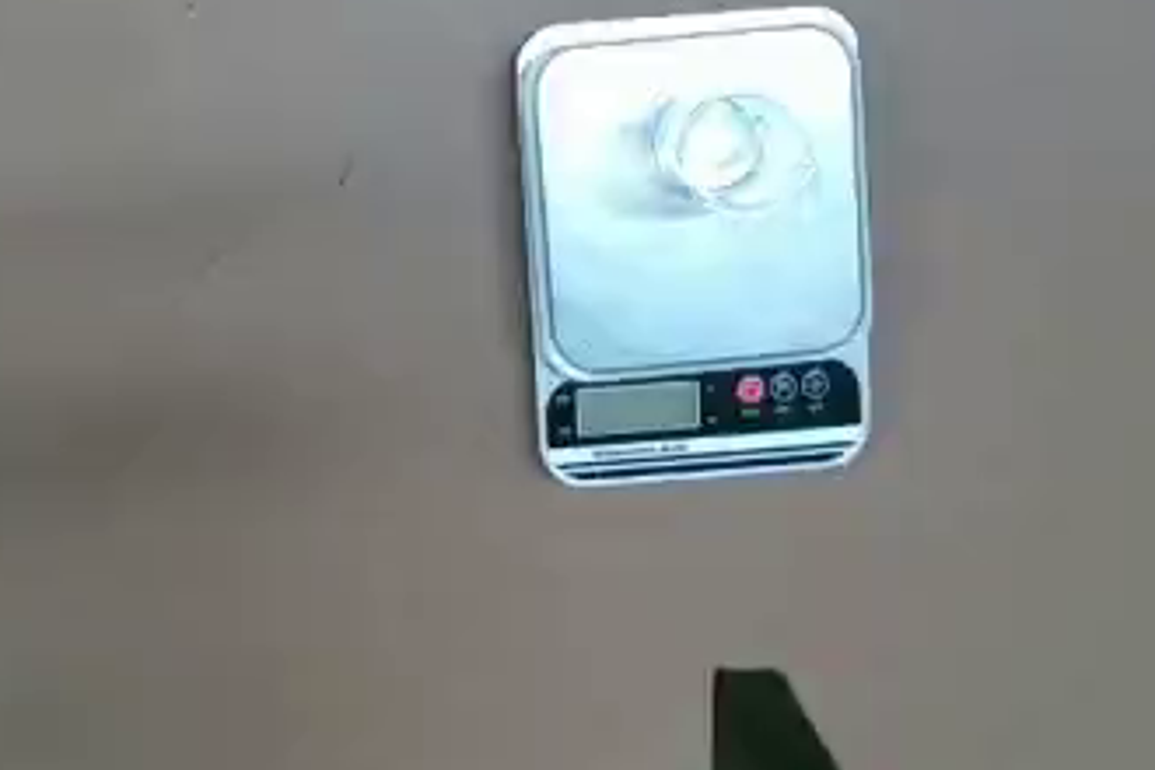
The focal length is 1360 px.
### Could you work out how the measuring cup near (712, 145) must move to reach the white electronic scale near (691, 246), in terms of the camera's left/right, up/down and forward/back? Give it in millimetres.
7 mm left, 43 mm down, 10 mm forward

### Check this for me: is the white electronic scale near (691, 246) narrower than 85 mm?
nope

